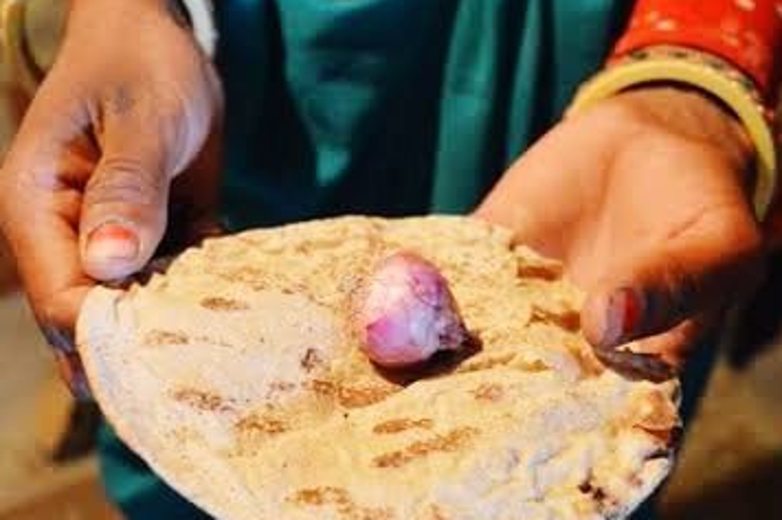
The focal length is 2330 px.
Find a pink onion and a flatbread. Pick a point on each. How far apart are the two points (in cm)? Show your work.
Pink onion: at (407, 312), depth: about 77.5 cm
Flatbread: at (363, 428), depth: about 77.9 cm
Gap in the image plane: about 4.2 cm
Depth gap = 77.9 - 77.5 = 0.4 cm
Distance = sqrt(gap in the image plane^2 + depth gap^2) = sqrt(4.2^2 + 0.4^2) = 4.2 cm
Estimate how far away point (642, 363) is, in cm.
79.4
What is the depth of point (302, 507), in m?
0.758
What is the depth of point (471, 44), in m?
0.865
